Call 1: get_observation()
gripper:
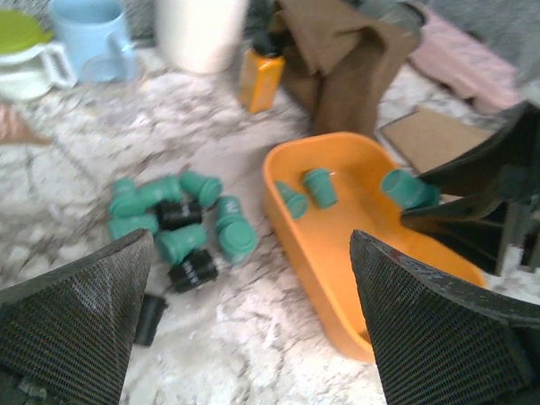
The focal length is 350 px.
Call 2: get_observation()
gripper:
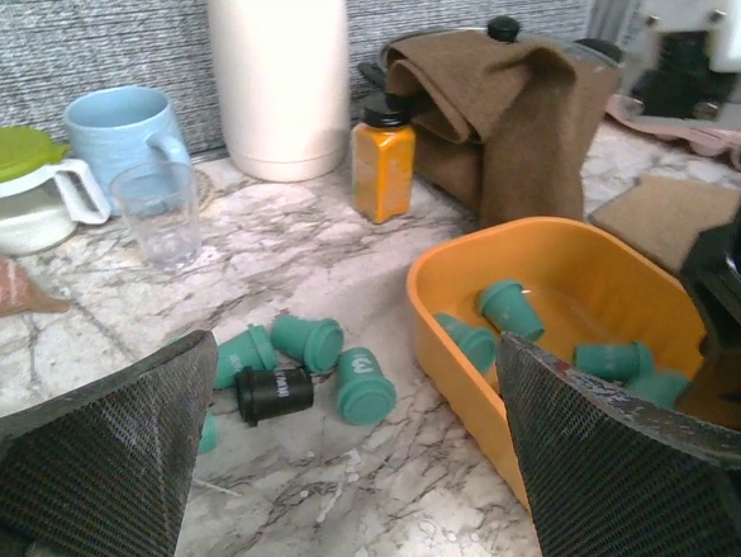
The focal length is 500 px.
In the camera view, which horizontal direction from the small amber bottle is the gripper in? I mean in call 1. left
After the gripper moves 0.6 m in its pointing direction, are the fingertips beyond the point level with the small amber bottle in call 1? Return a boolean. true
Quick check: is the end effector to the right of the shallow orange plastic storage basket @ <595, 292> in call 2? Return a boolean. false
